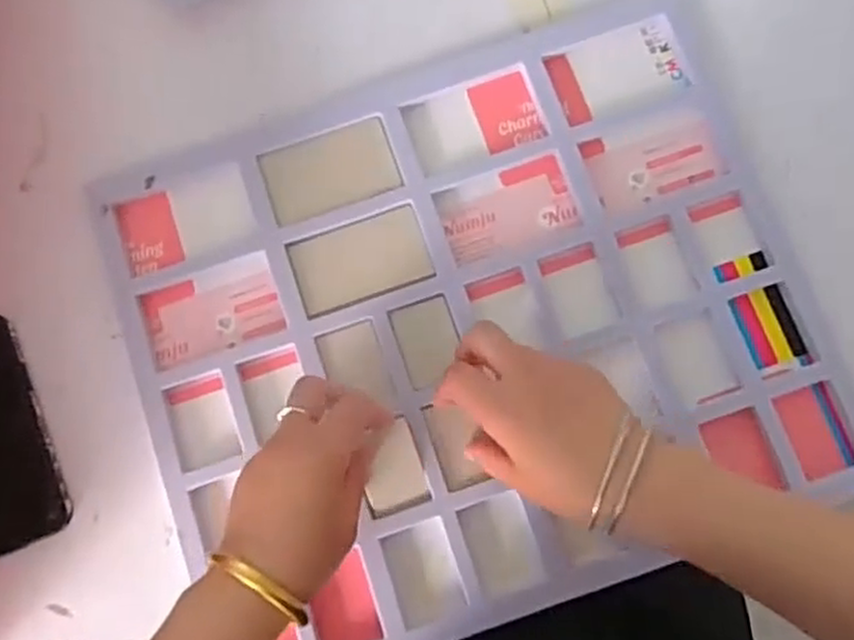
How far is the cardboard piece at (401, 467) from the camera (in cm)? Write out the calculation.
Opposite edges: (397, 417), (397, 511)
Physical size ~ 5.9 cm
Size in the image = 511 - 417 = 94 px
Focal length ~ 750 px
Distance from the camera = focal length * physical size / size in the image = 750 * 5.9 / 94 = 47.1 cm
